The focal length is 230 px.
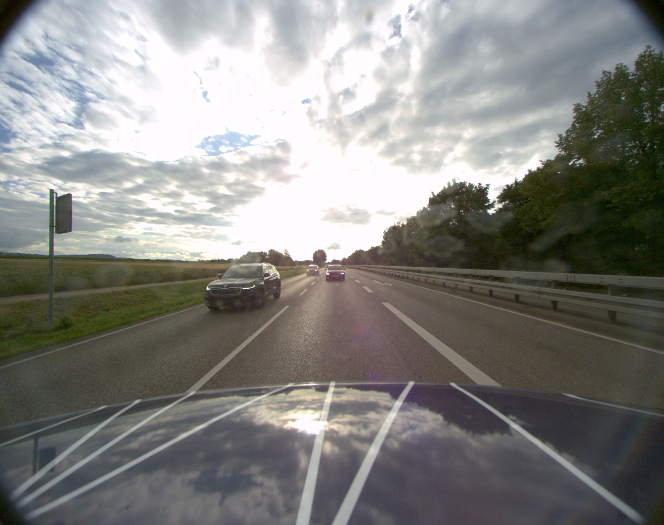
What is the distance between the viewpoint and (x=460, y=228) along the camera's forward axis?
3082 cm

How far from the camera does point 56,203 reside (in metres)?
6.37

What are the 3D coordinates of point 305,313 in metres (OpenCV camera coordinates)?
(-0.96, 1.64, 7.99)

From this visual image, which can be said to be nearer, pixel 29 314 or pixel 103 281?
pixel 29 314

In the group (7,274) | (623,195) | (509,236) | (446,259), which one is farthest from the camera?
(446,259)

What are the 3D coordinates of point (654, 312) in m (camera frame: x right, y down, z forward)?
(5.69, 0.83, 4.13)

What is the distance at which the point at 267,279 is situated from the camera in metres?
8.89

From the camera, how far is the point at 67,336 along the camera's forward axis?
19.4 feet

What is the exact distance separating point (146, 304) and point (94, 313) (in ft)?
7.28

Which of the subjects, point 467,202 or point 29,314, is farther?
point 467,202

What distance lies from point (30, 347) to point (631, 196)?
934 inches

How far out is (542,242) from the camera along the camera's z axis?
62.8ft

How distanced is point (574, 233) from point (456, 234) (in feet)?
53.8

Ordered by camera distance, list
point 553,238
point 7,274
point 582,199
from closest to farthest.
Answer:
point 7,274 < point 582,199 < point 553,238

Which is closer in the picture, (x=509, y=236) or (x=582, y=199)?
(x=582, y=199)

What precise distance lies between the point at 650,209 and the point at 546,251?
956cm

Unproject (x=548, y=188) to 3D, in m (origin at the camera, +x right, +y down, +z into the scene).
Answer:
(14.38, -5.11, 15.55)

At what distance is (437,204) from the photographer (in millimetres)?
35688

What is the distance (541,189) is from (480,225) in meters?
15.4

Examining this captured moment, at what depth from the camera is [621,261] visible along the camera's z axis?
16.6 meters

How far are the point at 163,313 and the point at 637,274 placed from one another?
26.2m

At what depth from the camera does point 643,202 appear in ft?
38.0

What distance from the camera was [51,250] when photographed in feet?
20.6
